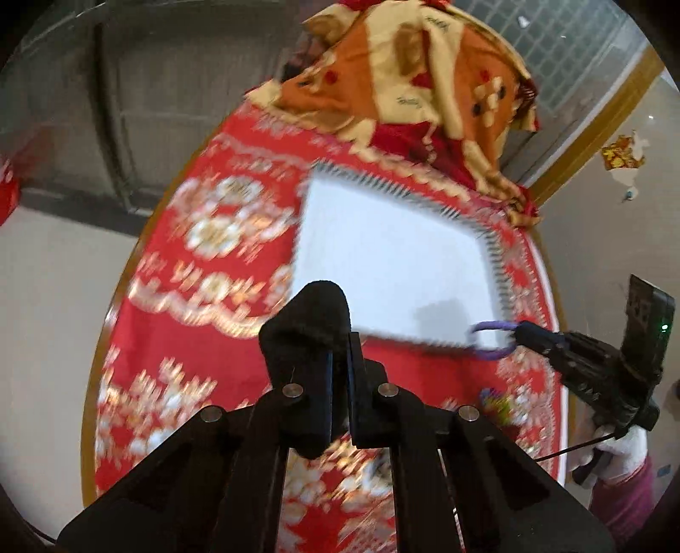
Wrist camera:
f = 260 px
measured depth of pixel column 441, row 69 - 41 cm
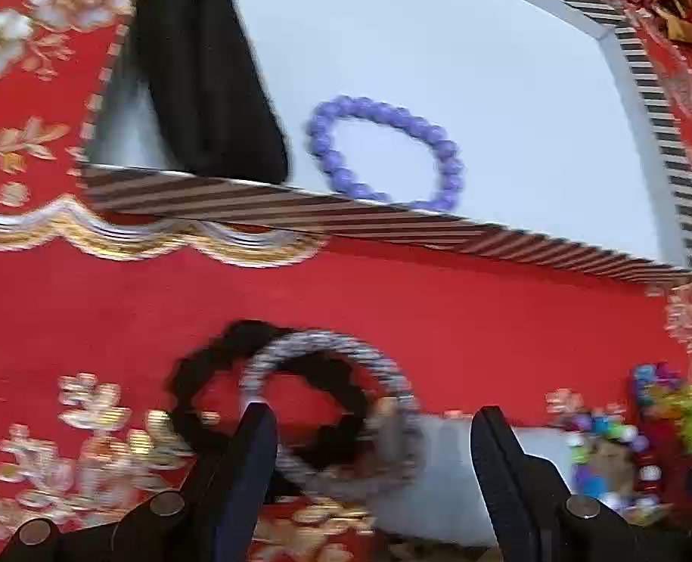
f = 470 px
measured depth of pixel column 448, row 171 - 21 cm
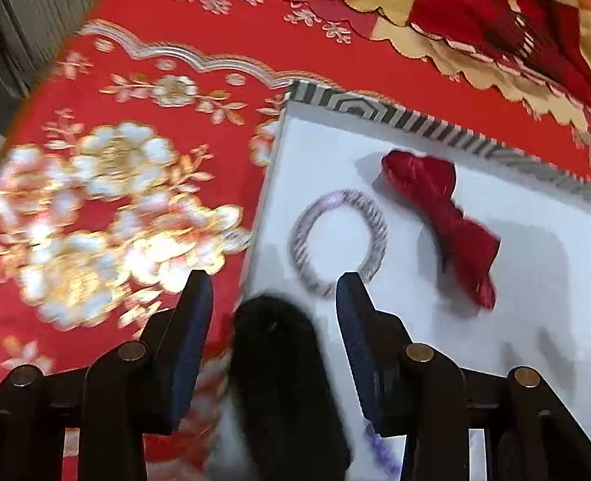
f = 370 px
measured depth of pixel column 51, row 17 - 67 cm
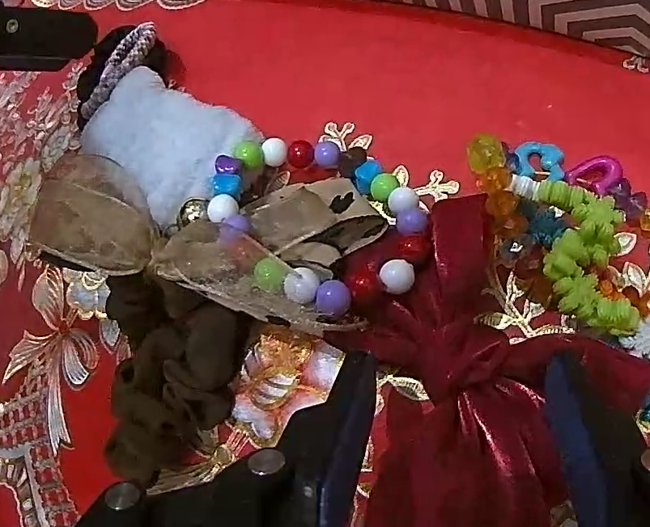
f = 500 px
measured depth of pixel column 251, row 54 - 21 cm
